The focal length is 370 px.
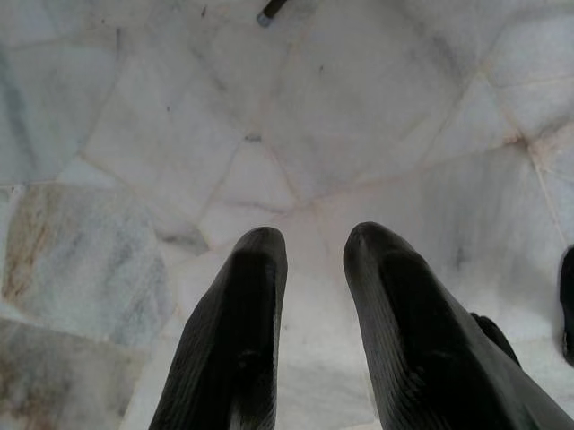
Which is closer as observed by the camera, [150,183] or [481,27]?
[481,27]

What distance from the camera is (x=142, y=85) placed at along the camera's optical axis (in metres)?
0.79

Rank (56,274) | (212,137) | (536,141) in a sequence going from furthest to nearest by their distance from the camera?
(56,274) > (212,137) > (536,141)

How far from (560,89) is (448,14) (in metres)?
0.23

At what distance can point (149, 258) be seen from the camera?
29.78 inches

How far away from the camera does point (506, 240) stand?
0.62 m

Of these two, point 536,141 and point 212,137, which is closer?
point 536,141

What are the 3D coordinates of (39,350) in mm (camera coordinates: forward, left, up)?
(830, 569, -311)

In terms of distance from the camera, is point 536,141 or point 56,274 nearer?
point 536,141

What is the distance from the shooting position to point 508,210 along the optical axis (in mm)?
619

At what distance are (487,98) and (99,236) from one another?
811mm

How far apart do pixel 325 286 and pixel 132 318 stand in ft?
1.36

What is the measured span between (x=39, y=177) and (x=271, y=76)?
0.59 m

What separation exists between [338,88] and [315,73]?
0.172ft

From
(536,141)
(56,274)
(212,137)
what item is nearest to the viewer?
(536,141)

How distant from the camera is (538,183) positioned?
61.1cm

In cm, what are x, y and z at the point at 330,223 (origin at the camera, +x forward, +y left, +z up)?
(67.6, -7.4, -1.7)

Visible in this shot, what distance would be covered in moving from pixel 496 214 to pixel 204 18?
67.5 cm

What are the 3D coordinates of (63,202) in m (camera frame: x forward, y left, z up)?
(0.819, 0.509, 0.026)

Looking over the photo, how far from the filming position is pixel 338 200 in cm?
67.3

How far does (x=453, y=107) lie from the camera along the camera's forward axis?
0.64 metres

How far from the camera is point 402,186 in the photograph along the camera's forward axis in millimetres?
653

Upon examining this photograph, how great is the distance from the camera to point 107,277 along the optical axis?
782 millimetres
